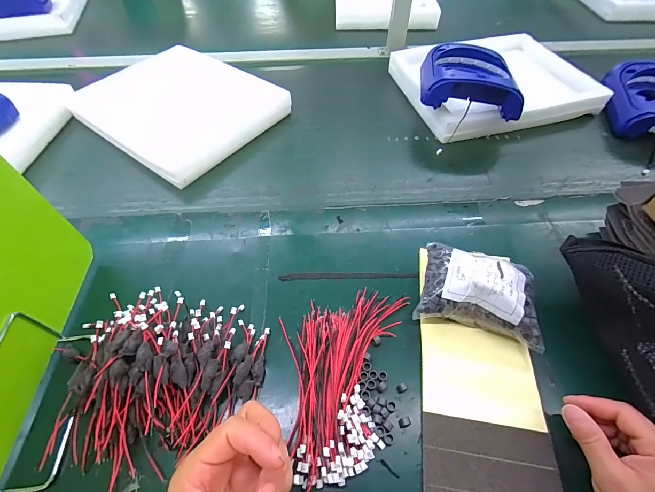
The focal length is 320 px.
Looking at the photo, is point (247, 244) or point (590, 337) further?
point (247, 244)

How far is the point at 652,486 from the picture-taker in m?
0.235

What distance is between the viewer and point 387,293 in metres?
0.412

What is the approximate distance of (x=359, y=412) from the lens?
321 millimetres

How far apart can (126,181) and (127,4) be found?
87.2 cm

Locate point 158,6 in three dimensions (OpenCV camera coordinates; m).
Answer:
(-0.563, -0.796, 1.067)

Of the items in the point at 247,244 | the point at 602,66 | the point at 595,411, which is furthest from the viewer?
the point at 602,66

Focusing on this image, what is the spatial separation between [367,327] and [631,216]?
14.77 inches

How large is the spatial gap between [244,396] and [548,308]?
385mm

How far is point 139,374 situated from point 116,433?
5.8 centimetres

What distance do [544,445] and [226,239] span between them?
439 millimetres

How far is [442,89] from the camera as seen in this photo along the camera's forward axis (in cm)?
53.7

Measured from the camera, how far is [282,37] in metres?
1.246

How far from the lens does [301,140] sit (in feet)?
2.018

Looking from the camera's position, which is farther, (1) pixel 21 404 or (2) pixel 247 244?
(2) pixel 247 244

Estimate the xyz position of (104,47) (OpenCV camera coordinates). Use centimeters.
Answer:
(-74.1, -66.1, 106.7)

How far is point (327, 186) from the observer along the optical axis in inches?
21.58

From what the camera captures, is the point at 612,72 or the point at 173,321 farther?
the point at 612,72

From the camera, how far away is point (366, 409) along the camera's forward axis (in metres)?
0.326

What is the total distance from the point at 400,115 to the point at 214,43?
0.958 m

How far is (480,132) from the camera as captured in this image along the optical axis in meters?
0.582

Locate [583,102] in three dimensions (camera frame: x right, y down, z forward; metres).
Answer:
(0.484, -0.270, 0.606)

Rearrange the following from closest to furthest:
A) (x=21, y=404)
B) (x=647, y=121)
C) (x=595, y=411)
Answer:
(x=595, y=411), (x=21, y=404), (x=647, y=121)
